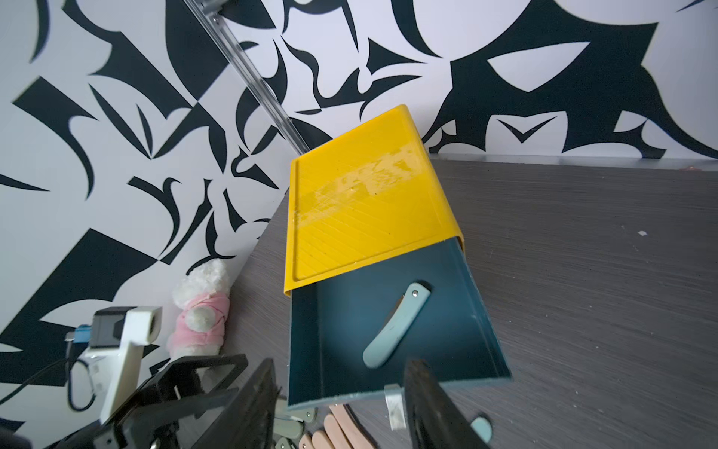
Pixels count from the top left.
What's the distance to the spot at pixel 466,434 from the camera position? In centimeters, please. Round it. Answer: 6 cm
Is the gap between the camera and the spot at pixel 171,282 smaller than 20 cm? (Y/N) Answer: N
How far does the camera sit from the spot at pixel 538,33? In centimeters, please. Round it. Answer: 34 cm
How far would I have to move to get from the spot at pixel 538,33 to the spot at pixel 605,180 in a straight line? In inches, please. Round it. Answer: 9 in
